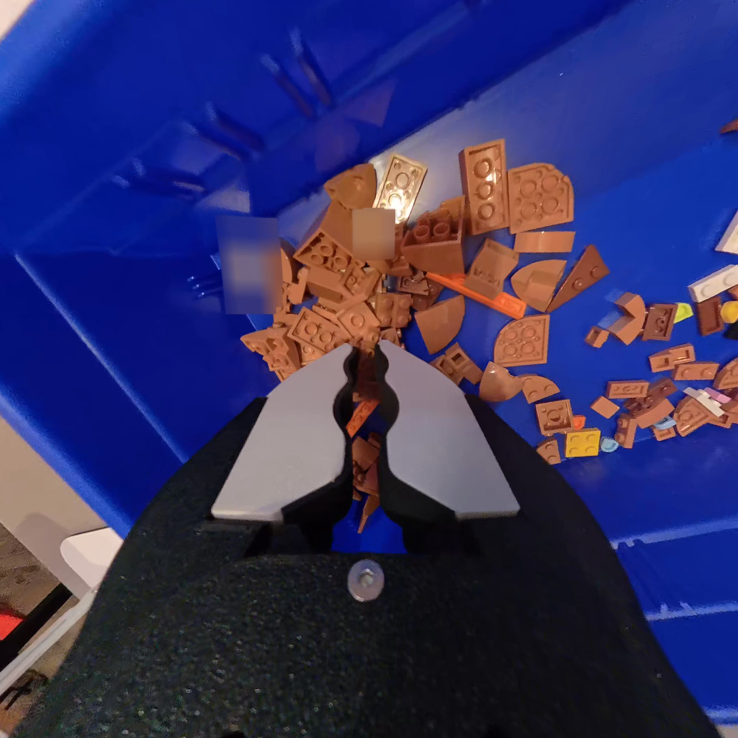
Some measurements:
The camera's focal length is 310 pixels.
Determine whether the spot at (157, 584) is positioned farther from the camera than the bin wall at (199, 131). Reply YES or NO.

NO

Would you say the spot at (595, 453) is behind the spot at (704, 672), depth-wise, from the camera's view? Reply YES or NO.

YES

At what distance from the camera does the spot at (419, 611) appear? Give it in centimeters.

4.6 cm

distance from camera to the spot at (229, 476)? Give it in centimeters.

7.1 cm

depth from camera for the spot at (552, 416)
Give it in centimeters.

16.2 cm

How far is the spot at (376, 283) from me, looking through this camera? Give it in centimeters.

14.2 cm

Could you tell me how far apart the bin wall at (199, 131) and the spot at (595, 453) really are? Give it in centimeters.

21.4 cm

